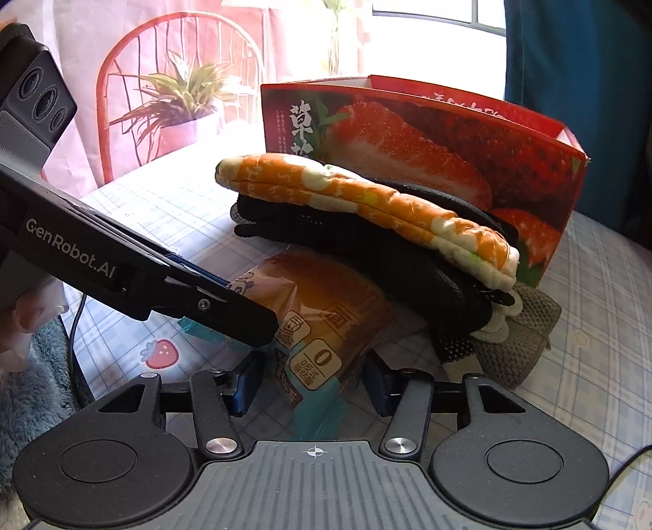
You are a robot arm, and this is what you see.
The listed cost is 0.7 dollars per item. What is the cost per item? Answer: The cost is 0.7 dollars per item.
Tell me the distance from the viewpoint to the spot at (365, 400). Answer: 6.2 inches
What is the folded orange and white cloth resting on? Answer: A dark, bunched-up fabric item
How far does the camera sit from the red chair at (179, 49)? Answer: 16.6 inches
The potted plant at (179, 102) is less than 9.9 inches from camera, true? Answer: no
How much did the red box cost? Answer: Can't tell from the photo
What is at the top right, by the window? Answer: It is a dark blue curtain.
